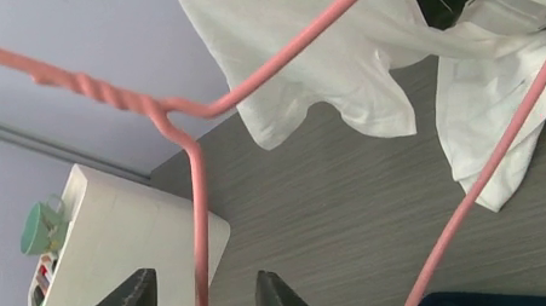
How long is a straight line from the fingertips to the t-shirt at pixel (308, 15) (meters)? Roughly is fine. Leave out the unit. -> 0.29
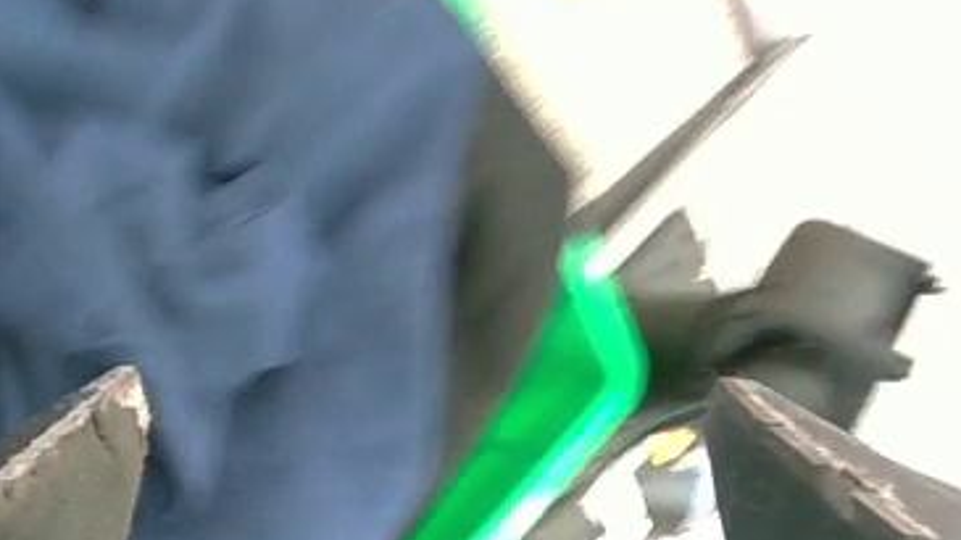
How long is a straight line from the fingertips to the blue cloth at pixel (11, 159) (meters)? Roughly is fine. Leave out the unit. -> 0.10
